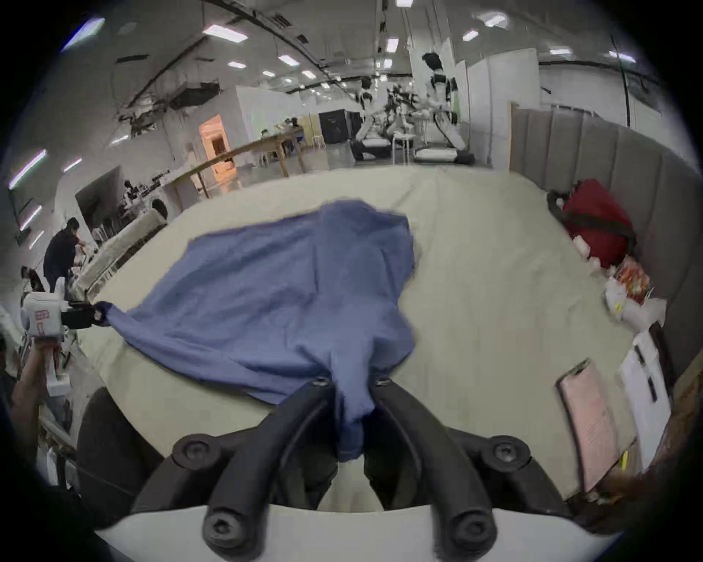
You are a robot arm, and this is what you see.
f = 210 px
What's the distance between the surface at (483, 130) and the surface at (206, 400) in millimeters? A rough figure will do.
A straight line from the surface at (483, 130) to the surface at (206, 400) would be 3903mm long.

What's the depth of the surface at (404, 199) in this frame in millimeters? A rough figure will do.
The estimated depth of the surface at (404, 199) from the camera is 536mm.

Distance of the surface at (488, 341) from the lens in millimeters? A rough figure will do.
In this image, the depth of the surface at (488, 341) is roughly 209mm.

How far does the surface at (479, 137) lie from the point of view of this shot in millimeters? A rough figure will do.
The depth of the surface at (479, 137) is 2400mm.

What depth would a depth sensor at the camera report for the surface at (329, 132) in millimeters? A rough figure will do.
In camera coordinates, the surface at (329, 132) has a depth of 6505mm.

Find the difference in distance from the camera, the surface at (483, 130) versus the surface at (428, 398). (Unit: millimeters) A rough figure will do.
The depth gap between the surface at (428, 398) and the farther surface at (483, 130) is 2040mm.

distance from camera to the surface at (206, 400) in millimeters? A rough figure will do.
From the viewpoint of this photo, the surface at (206, 400) is 198mm away.

